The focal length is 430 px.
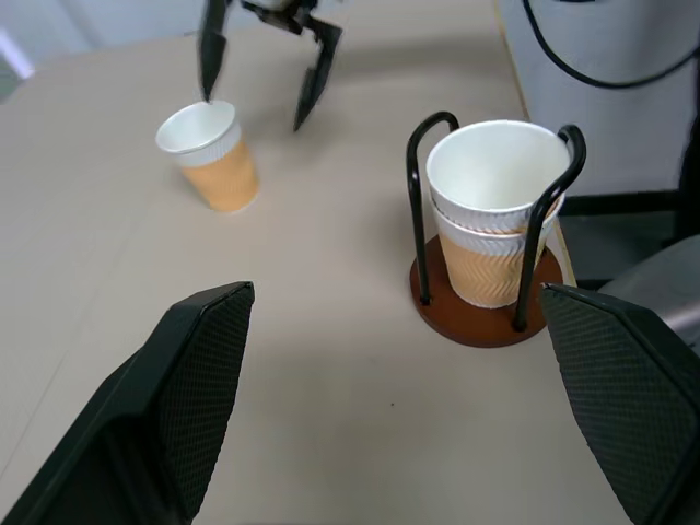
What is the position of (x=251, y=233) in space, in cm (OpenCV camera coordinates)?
(-9.1, -2.9, 39.3)

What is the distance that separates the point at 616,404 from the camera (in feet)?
0.245

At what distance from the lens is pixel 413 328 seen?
0.305 meters

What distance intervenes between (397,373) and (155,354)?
23.7 cm

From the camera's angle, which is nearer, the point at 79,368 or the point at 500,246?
the point at 500,246

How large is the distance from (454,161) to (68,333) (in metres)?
0.348

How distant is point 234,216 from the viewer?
16.20 inches

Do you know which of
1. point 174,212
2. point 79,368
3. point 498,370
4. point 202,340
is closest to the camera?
point 202,340

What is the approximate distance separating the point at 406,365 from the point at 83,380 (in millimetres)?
254

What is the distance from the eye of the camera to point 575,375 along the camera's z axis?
3.47 inches

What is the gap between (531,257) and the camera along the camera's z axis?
22.3 cm

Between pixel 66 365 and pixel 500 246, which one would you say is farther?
pixel 66 365

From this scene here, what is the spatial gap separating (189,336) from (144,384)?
0.035 feet

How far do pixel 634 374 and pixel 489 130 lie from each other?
0.673 ft

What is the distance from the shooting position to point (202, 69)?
1.077ft

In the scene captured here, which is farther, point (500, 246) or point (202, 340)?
point (500, 246)

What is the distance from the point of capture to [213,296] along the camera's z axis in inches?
3.35

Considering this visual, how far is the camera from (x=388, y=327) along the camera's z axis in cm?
30.9

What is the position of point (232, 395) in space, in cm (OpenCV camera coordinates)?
(-2.5, 2.7, 8.9)

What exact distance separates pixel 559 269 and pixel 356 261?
15.0 cm

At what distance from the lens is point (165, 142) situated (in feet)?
1.225

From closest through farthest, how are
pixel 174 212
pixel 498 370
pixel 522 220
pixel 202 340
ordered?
pixel 202 340 < pixel 522 220 < pixel 498 370 < pixel 174 212

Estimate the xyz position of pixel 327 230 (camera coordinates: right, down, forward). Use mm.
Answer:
(-20, -30, 376)
